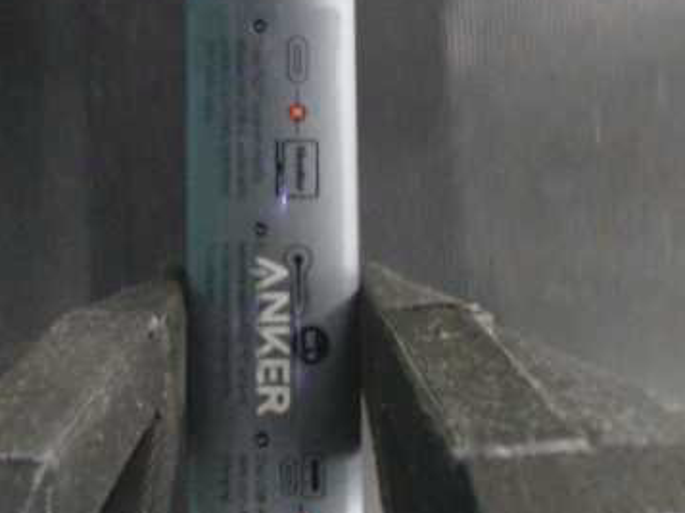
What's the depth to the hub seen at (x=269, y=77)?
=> 14.9 centimeters
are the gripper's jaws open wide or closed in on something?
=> they're closed in around a grey device.
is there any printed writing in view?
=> yes, there's a brand name in pale letters plus some smaller print.
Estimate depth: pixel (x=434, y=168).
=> 16.3 centimeters
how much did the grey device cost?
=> i can't tell its price from the photo.
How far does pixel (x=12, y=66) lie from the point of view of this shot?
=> 15.8 centimeters
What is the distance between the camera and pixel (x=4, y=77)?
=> 15.8 centimeters
